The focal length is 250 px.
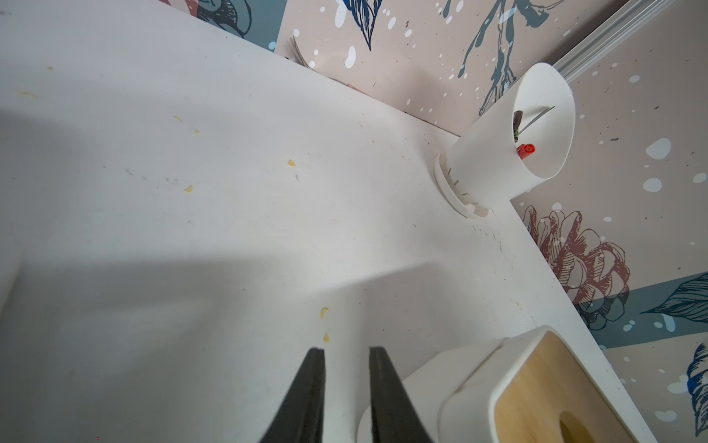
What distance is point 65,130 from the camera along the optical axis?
135 millimetres

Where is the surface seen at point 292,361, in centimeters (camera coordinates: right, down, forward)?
(-3.4, 8.0, 14.6)

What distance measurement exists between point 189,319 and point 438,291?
22.0cm

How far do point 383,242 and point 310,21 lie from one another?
0.934ft

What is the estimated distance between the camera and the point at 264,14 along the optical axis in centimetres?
29.6

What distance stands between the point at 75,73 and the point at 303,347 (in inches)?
8.32

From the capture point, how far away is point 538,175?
33.4 centimetres

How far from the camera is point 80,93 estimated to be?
5.85 inches

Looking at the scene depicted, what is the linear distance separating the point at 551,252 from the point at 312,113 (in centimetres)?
62.5

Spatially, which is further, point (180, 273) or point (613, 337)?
point (613, 337)

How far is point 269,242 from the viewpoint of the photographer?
174 mm

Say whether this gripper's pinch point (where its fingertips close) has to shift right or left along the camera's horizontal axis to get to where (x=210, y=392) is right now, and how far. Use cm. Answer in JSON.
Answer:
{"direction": "left", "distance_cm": 6.7}

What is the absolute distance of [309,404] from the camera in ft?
0.221

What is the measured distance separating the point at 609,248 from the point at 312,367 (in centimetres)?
69.1

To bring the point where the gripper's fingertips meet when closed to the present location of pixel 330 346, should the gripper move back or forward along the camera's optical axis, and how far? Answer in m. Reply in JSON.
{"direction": "forward", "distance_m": 0.069}

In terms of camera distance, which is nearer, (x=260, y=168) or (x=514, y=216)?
(x=260, y=168)

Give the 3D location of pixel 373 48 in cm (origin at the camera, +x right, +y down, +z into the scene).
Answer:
(3.7, -24.5, 38.9)

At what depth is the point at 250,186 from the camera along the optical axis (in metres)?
0.187

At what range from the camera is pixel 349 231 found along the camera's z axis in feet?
0.738

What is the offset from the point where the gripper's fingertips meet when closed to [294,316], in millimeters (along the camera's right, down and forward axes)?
(-35, 10, 64)

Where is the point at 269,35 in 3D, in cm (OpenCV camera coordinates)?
(-10.1, -21.3, 31.4)

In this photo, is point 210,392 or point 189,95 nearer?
point 210,392

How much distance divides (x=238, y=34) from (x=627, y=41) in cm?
71.1

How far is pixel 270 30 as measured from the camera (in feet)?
1.016

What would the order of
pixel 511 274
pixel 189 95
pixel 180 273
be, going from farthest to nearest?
pixel 511 274 → pixel 189 95 → pixel 180 273

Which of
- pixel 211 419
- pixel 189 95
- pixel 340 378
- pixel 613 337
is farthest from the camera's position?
pixel 613 337

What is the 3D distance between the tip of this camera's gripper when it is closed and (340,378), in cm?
7.7
